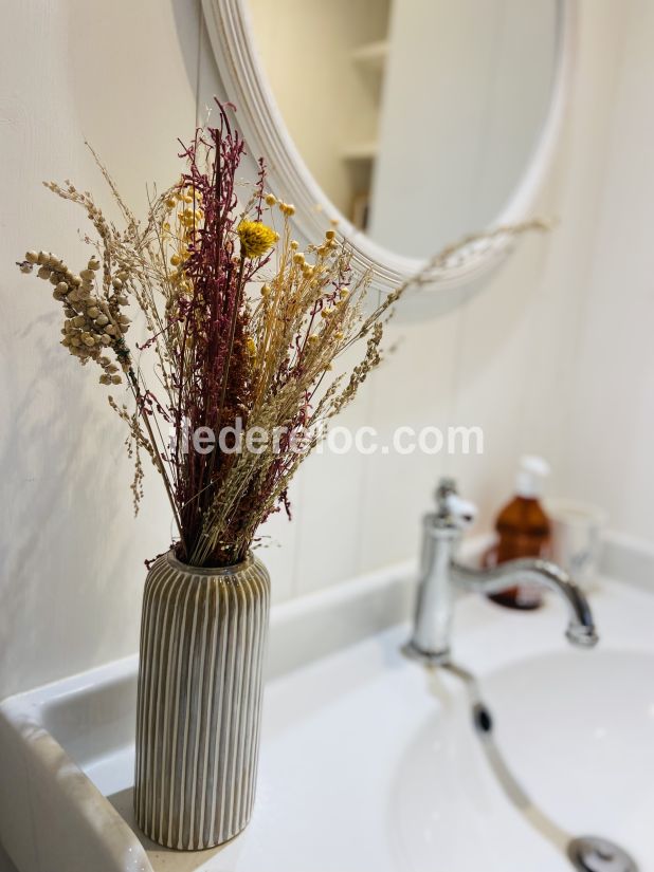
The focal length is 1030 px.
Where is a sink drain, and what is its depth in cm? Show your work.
Position in the image: (599, 855)
Edges: (567, 848), (637, 867)
Size in pixels = √((637 - 567)² + (867 - 848)²) = 73 px
Real size ≈ 6.1 cm
Distance from the camera = focal length · real size / size in pixels = 1030 · 6.1 / 73 = 86.1 cm
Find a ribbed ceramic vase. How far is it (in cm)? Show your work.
Position in the image: (200, 700)
Edges: (187, 850), (209, 569)
Size in pixels = √((209 - 187)² + (850 - 569)²) = 282 px
Real size ≈ 18.9 cm
Distance from the camera = focal length · real size / size in pixels = 1030 · 18.9 / 282 = 69.0 cm
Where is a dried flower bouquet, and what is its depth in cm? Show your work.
Position in the image: (218, 338)
Edges: (184, 148), (243, 554)
Size in pixels = √((243 - 184)² + (554 - 148)²) = 410 px
Real size ≈ 27.2 cm
Distance from the camera = focal length · real size / size in pixels = 1030 · 27.2 / 410 = 68.3 cm
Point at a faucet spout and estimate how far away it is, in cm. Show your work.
Position in the image: (476, 580)
Edges: (421, 568), (591, 614)
Size in pixels = √((591 - 421)² + (614 - 568)²) = 176 px
Real size ≈ 16.5 cm
Distance from the camera = focal length · real size / size in pixels = 1030 · 16.5 / 176 = 96.6 cm
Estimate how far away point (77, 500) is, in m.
0.759
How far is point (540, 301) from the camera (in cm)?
115.7
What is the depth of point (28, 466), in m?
0.732
